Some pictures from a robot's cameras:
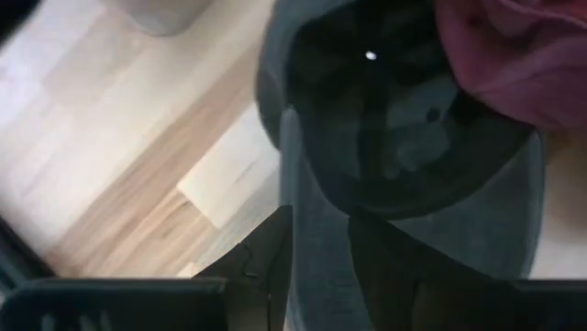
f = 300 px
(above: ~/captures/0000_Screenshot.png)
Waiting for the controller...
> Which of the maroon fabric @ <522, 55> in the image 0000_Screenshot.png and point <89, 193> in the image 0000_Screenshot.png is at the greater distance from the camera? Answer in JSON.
{"estimate": "point <89, 193> in the image 0000_Screenshot.png"}
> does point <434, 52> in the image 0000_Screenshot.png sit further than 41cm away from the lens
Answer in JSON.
{"estimate": false}
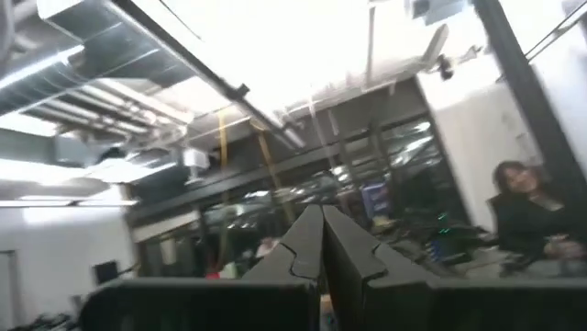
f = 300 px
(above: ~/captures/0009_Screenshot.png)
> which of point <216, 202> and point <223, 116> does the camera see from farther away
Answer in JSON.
{"estimate": "point <216, 202>"}
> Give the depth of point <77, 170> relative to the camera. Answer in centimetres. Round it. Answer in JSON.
{"estimate_cm": 335}
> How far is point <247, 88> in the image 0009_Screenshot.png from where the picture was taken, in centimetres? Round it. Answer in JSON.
{"estimate_cm": 222}
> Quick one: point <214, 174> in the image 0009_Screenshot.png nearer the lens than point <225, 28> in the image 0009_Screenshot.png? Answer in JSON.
{"estimate": false}
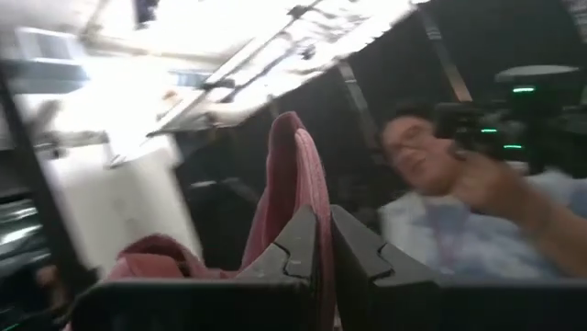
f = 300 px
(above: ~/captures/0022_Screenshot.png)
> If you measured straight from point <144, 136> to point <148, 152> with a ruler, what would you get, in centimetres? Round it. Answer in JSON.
{"estimate_cm": 46}
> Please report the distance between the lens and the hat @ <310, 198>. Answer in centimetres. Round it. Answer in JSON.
{"estimate_cm": 10}
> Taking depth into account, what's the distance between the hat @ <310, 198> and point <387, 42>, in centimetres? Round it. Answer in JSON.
{"estimate_cm": 177}
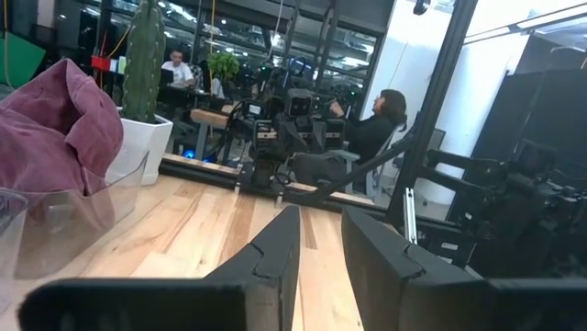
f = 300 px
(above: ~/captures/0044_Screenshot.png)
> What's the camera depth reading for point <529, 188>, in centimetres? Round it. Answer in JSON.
{"estimate_cm": 71}
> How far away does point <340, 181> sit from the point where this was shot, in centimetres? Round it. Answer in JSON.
{"estimate_cm": 75}
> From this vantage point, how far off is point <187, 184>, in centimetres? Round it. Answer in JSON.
{"estimate_cm": 70}
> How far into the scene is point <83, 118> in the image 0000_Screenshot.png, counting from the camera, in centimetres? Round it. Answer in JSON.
{"estimate_cm": 21}
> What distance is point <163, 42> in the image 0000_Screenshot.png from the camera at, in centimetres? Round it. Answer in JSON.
{"estimate_cm": 21}
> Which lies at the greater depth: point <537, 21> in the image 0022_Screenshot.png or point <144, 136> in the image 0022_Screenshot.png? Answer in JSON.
{"estimate": "point <144, 136> in the image 0022_Screenshot.png"}
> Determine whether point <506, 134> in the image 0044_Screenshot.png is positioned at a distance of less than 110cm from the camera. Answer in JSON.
{"estimate": false}
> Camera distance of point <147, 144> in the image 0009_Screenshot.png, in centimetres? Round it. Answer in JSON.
{"estimate_cm": 375}
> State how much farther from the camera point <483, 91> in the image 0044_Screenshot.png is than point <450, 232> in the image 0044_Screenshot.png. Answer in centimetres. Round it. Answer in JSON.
{"estimate_cm": 255}
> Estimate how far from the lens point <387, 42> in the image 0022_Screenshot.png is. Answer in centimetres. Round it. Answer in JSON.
{"estimate_cm": 164}
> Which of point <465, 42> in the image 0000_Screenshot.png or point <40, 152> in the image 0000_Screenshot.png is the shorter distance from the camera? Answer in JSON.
{"estimate": "point <465, 42> in the image 0000_Screenshot.png"}
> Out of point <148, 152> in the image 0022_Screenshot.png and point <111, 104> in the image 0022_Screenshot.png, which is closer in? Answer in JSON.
{"estimate": "point <111, 104> in the image 0022_Screenshot.png"}
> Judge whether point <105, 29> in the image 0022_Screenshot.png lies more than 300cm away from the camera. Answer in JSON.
{"estimate": false}
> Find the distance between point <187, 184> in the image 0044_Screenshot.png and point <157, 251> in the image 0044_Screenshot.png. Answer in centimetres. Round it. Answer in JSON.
{"estimate_cm": 29}
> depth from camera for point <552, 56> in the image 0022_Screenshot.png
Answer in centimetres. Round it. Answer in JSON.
{"estimate_cm": 130}
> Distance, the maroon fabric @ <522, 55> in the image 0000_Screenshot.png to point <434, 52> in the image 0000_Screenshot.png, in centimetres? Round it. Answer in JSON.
{"estimate_cm": 5}
